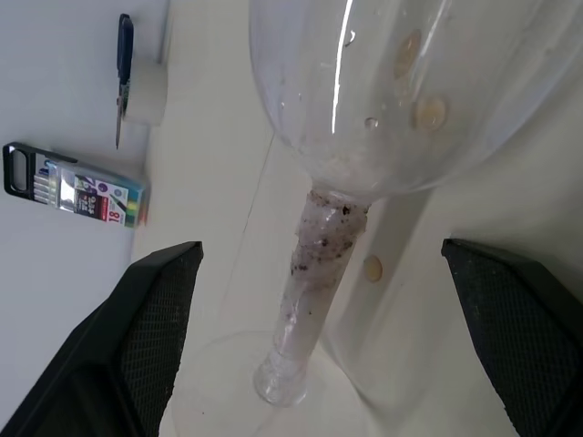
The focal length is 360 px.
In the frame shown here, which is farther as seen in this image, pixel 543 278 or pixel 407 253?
pixel 407 253

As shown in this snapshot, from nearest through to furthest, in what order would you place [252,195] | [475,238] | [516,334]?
[516,334], [475,238], [252,195]

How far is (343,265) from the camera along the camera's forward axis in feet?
0.363

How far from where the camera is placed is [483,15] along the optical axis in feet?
0.269

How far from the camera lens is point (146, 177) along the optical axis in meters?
0.556

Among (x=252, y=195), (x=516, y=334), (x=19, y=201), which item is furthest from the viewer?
(x=19, y=201)

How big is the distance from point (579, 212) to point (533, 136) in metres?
0.020

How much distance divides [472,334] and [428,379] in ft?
0.091

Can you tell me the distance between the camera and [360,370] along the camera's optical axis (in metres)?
0.139

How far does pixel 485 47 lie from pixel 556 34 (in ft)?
0.048

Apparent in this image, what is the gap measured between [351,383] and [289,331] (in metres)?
0.044

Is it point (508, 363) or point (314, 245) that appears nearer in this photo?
point (508, 363)

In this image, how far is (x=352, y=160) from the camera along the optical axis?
8.9 centimetres

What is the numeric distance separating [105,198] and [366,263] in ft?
1.594

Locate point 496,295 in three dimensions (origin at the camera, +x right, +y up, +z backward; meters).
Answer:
(0.045, -0.016, -0.077)

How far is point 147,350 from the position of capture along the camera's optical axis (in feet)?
0.214

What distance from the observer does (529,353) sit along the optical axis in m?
0.068

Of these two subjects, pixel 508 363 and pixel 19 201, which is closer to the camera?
pixel 508 363

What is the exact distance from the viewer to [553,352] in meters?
0.062

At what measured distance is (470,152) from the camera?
0.090 metres

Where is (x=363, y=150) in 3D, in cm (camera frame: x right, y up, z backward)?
(1.9, 1.7, -8.8)

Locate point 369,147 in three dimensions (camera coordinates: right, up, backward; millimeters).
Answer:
(20, 18, -87)
